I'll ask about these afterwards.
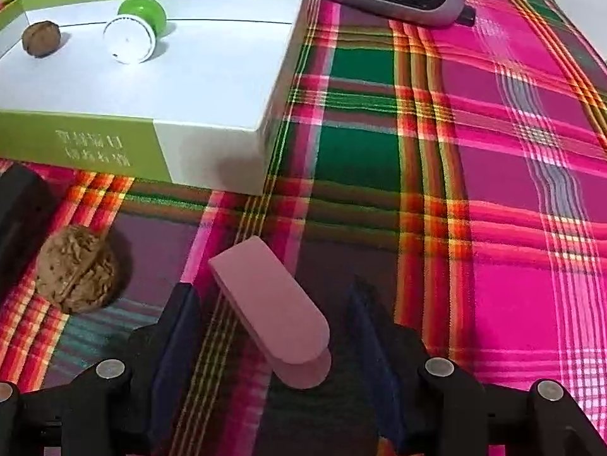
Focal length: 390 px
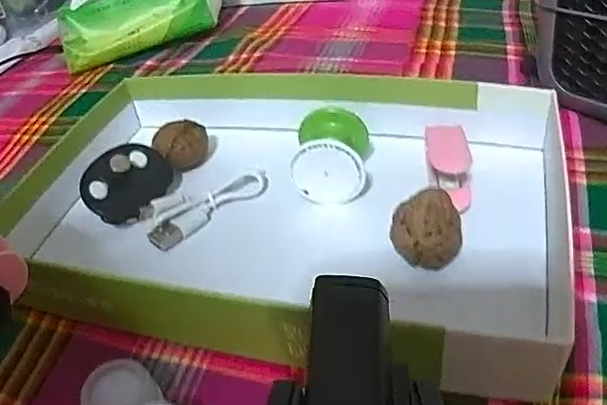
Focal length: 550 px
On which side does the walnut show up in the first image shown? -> left
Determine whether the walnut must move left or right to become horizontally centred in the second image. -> left
